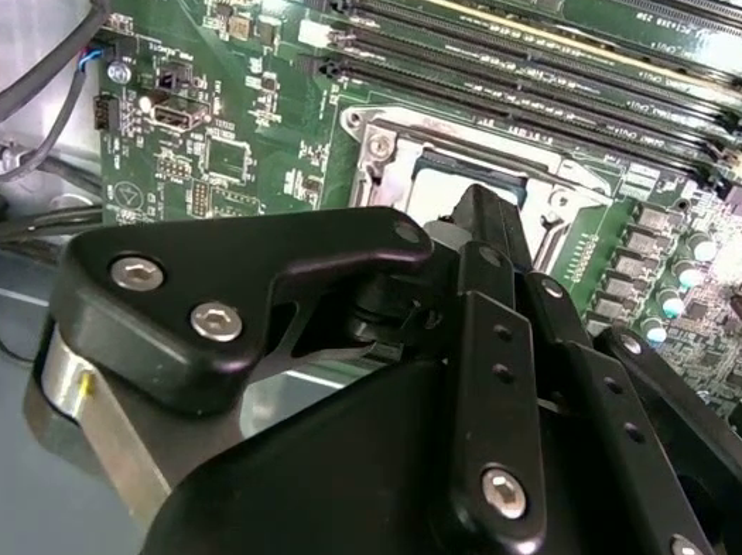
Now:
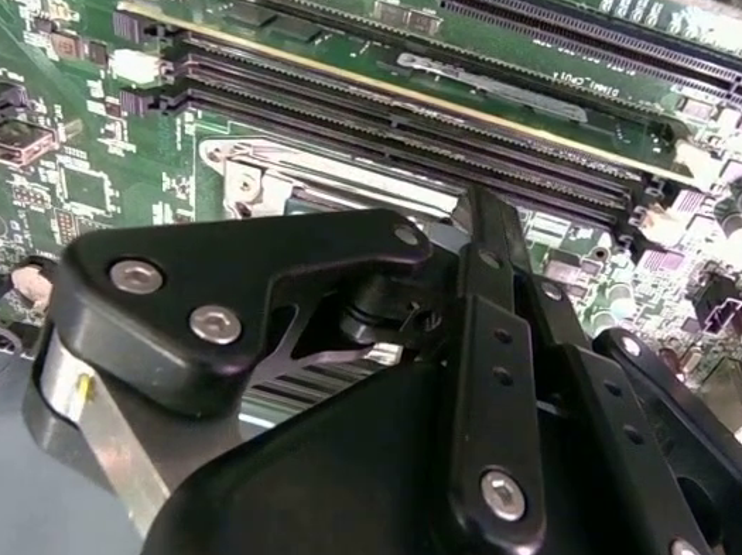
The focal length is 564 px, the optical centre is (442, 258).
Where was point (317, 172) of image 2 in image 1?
[443, 136]
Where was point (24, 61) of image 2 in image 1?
[198, 42]
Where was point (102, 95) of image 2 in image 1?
[261, 70]
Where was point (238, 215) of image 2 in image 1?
[368, 177]
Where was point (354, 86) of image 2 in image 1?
[485, 57]
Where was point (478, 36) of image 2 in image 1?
[592, 12]
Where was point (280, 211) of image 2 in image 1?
[410, 169]
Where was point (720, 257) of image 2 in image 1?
out of view
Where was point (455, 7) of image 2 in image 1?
out of view
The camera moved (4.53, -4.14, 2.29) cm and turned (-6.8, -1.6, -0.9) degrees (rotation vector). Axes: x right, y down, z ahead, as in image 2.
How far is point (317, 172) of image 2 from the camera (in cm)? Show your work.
Match in image 1: (443, 136)
Lens distortion: small
Corrected for the turn = (443, 136) rotated by (6.8, 1.6, 0.9) degrees = (462, 64)
Shift in x = 462 − 317 = 145 px
Pixels from centre = 462 − 442 = 20 px
Depth = (focal length × move right − pixels from centre × move ahead) ÷ shift = (564 × 4.53 − 20 × 2.29) ÷ 145 = (2554.92 − 45.8) ÷ 145 = 2509.12 ÷ 145 = 17.3 cm
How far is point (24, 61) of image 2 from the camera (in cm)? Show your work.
Match in image 1: (198, 42)
Lens distortion: small
Corrected for the turn = (198, 42) rotated by (6.8, 1.6, 0.9) degrees = (208, -40)
Shift in x = 208 − 24 = 184 px
Pixels from centre = 208 − 442 = -234 px
Depth = (focal length × move right − pixels from centre × move ahead) ÷ shift = (564 × 4.53 − (-234) × 2.29) ÷ 184 = (2554.92 − (-535.86)) ÷ 184 = 3090.78 ÷ 184 = 16.8 cm
